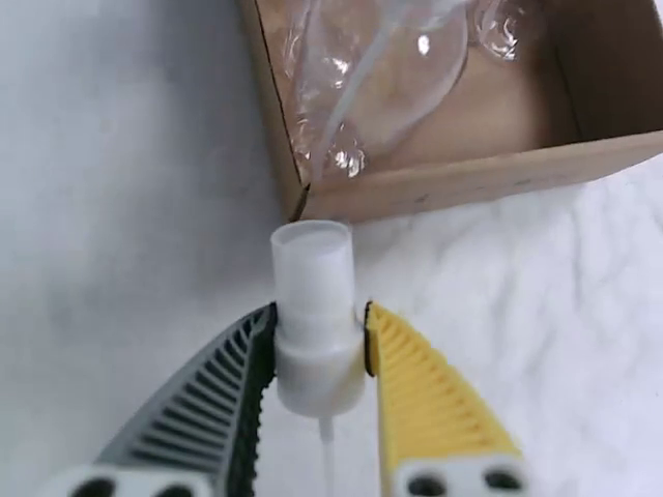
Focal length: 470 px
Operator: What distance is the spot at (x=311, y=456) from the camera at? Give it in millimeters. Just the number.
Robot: 176
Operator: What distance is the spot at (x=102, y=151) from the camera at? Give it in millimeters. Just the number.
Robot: 191
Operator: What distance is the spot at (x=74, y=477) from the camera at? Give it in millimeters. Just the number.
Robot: 73
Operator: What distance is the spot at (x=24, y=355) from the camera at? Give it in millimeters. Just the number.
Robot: 167
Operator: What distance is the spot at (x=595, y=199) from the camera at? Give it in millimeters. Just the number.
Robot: 221
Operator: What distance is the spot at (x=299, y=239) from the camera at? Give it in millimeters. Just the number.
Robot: 115
